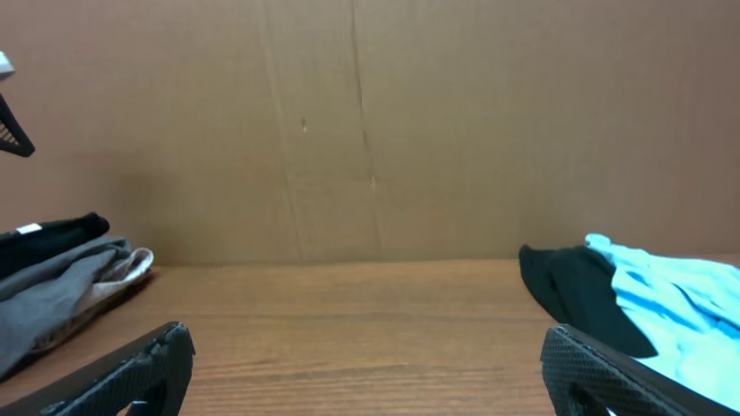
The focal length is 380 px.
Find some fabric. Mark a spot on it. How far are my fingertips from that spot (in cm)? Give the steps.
Where the fingertips would meet: at (365, 344), depth ≈ 9.5 cm
Fabric: at (39, 306), depth ≈ 50.8 cm
Ahead = object depth - fingertip depth = 50.8 - 9.5 = 41.3 cm
Right of the fingertips ≈ -44.6 cm
Down from the fingertips ≈ 10.3 cm
Distance = sqrt(ahead^2 + right^2 + down^2) = sqrt(41.3^2 + (-44.6)^2 + 10.3^2) = 61.7 cm
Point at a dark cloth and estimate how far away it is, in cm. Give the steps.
Position in the image: (27, 249)
Edge pixels: (42, 223), (56, 255)
Size in pixels = sqrt((56 - 42)^2 + (255 - 223)^2) = 35 px
Real size ≈ 5.2 cm
Distance from the camera = focal length * real size / size in pixels = 380 * 5.2 / 35 = 56.5 cm
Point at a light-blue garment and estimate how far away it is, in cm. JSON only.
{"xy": [676, 292], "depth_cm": 41.2}
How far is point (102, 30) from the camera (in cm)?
61.7
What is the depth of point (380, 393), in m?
0.386
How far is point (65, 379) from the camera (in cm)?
6.3
